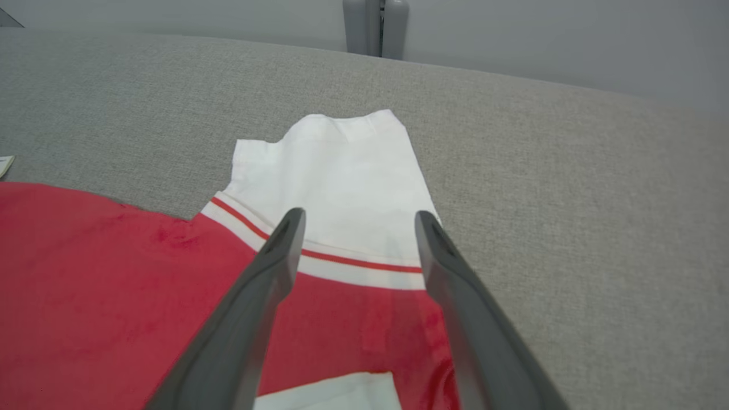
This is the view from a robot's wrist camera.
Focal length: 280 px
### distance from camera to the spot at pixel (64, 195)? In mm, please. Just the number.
182

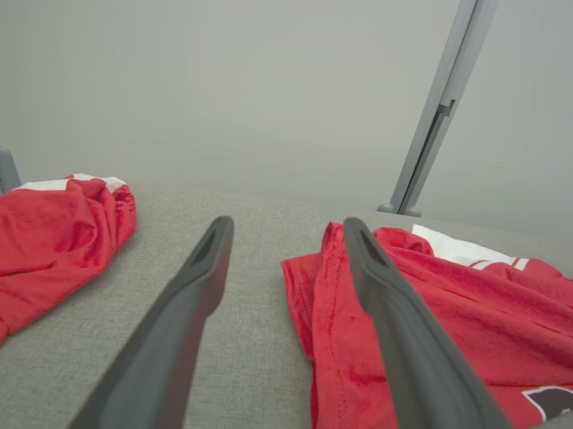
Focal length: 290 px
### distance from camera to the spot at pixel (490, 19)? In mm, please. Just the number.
513

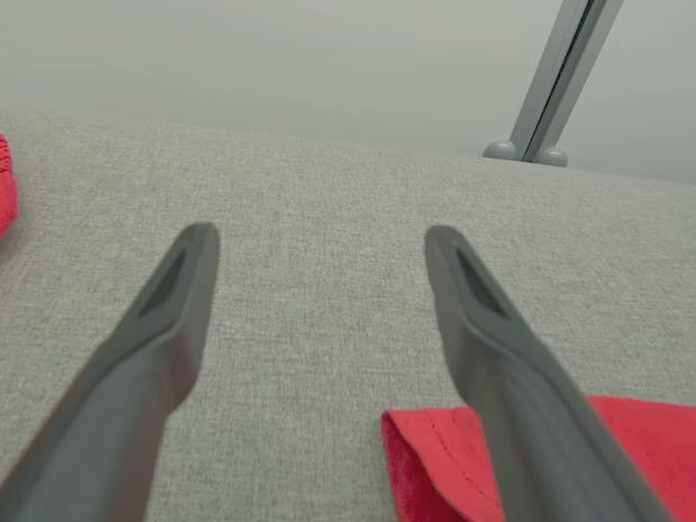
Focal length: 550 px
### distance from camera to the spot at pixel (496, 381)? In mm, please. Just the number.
76

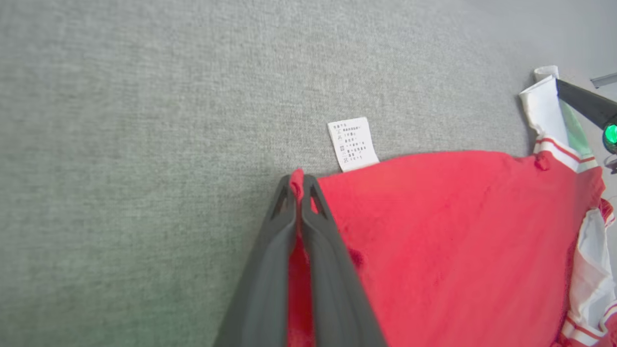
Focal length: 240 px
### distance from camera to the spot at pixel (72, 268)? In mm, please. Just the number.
79

